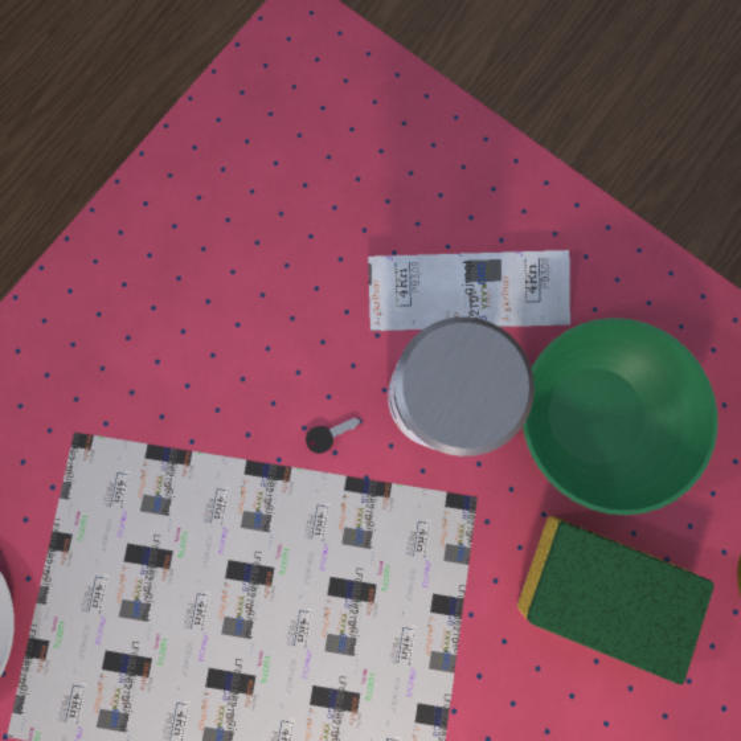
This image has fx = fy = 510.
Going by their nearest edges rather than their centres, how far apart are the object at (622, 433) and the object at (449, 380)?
1.3 cm
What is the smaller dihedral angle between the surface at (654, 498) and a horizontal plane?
63°
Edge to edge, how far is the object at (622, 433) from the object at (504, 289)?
2.4 cm
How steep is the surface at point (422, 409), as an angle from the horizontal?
0°
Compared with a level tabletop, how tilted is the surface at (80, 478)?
0°
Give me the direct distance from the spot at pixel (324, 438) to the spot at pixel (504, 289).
17.3 cm
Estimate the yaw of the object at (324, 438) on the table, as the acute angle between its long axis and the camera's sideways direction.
34°
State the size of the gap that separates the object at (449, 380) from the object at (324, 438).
2.3 cm
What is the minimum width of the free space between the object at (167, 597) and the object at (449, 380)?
3.0 cm
